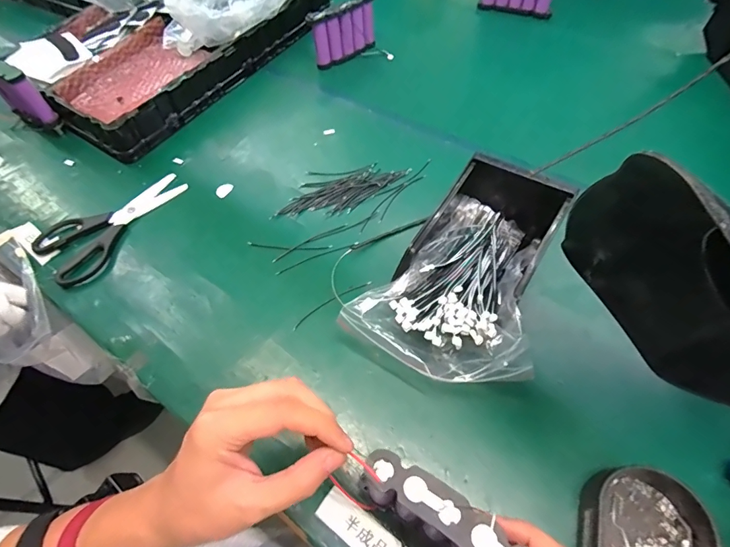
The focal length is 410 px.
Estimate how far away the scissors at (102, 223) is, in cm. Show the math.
Opposite edges: (58, 285), (185, 183)
True size parallel to the image plane ~ 20.4 cm
Size in pixels = sqrt((185 - 58)**2 + (285 - 183)**2) = 163 px
Depth = focal length * true size / size in pixels = 410 * 20.4 / 163 = 51.3 cm
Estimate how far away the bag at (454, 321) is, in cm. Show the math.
Opposite edges: (338, 320), (521, 320)
True size parallel to the image plane ~ 17.5 cm
Size in pixels = 521 - 338 = 183 px
Depth = focal length * true size / size in pixels = 410 * 17.5 / 183 = 39.2 cm
